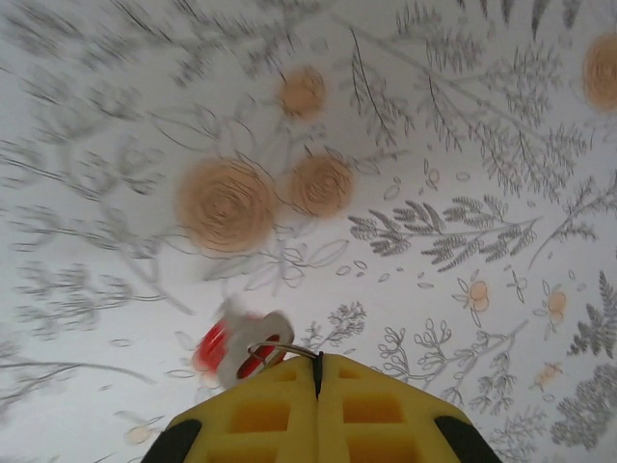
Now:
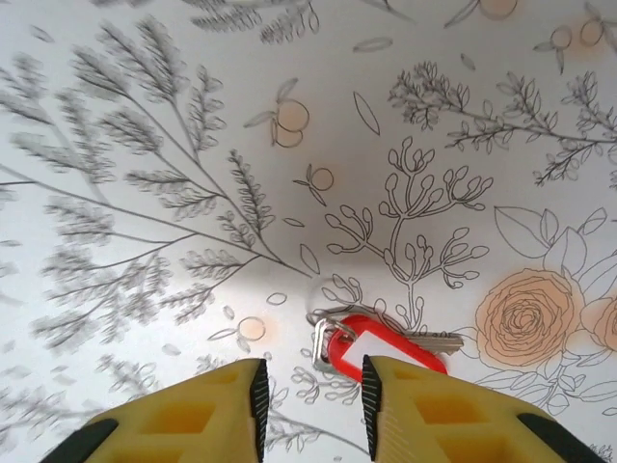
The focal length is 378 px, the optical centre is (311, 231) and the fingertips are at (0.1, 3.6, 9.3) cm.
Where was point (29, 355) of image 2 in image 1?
out of view
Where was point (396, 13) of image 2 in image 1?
out of view
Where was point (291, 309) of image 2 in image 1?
out of view
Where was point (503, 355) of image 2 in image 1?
[221, 244]
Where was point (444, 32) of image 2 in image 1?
out of view
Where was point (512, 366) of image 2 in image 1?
[235, 252]
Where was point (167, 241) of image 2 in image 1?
out of view
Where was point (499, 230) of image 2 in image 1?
[163, 132]
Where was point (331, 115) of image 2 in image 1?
out of view
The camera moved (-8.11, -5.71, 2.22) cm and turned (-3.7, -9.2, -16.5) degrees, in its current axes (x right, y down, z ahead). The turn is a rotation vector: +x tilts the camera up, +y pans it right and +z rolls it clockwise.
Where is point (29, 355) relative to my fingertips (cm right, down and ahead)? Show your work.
Same point in image 1: out of view, so can't triangulate
Depth: about 12.2 cm
Right of the camera = (x - centre x) * depth / focal length = (29 - 311) * 12.2 / 378 = -9.1 cm
Down from the camera = (y - centre y) * depth / focal length = (355 - 231) * 12.2 / 378 = 4.0 cm
From the fingertips = (right, down, depth) - fingertips = (-9.1, 4.0, 12.2) - (0.1, 3.6, 9.3) = (-9.2, 0.4, 2.9) cm
Would closing now pinch that exact spot? no
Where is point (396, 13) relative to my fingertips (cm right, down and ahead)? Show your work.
Same point in image 1: out of view, so can't triangulate
Depth: about 10.4 cm
Right of the camera = (x - centre x) * depth / focal length = (396 - 311) * 10.4 / 378 = 2.3 cm
Down from the camera = (y - centre y) * depth / focal length = (13 - 231) * 10.4 / 378 = -6.0 cm
From the fingertips = (right, down, depth) - fingertips = (2.3, -6.0, 10.4) - (0.1, 3.6, 9.3) = (2.2, -9.6, 1.1) cm
Would closing now pinch that exact spot? no
